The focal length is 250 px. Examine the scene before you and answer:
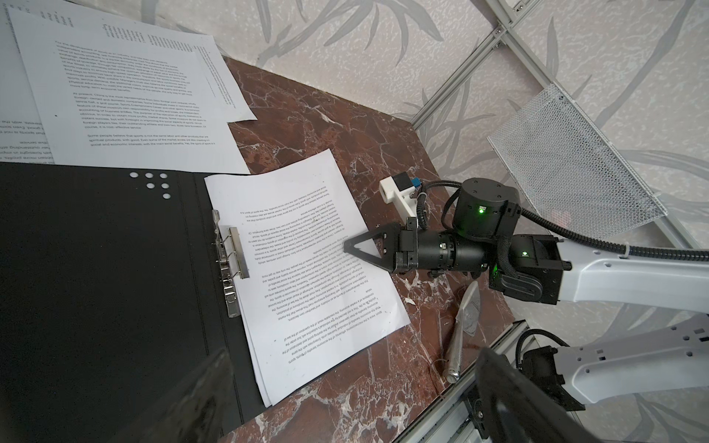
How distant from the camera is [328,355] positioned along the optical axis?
347 mm

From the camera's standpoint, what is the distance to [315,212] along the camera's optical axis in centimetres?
45.4

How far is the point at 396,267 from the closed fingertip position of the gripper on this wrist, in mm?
238

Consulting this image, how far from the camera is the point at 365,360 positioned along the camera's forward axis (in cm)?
37.9

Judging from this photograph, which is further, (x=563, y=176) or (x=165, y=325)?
(x=563, y=176)

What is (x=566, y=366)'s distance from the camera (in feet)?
1.28

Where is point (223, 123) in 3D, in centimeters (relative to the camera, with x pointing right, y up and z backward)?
(-22.3, 15.8, -42.9)

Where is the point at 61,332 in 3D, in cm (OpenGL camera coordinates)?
(-25.7, -9.2, -21.8)

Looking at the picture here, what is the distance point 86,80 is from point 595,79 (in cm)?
100.3

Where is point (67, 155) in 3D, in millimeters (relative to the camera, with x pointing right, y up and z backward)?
(-323, 69, -280)

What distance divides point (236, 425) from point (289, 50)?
664mm

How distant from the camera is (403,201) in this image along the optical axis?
1.208 feet

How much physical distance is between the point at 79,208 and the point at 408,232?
1.221 ft

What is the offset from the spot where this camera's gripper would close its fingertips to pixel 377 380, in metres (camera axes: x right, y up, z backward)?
(0.038, -0.175, -0.282)

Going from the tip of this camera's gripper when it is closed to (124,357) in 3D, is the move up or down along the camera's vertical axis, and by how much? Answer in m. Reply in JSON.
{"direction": "down", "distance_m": 0.069}

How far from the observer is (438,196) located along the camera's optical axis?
78.5cm

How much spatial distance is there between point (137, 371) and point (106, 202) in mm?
177

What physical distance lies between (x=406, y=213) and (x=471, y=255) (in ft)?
0.34

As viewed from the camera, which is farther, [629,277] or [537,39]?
[537,39]

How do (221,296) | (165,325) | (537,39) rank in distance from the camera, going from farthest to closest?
(537,39) > (221,296) > (165,325)

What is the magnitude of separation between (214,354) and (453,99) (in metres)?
0.99

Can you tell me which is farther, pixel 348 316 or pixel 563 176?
pixel 563 176

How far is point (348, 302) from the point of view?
1.335 ft

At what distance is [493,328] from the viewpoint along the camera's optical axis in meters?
0.63

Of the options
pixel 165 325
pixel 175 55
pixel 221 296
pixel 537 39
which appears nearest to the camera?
pixel 165 325

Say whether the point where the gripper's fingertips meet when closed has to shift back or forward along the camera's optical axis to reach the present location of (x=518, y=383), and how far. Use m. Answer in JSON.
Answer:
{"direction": "back", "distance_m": 0.021}

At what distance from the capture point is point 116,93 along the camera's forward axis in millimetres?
345
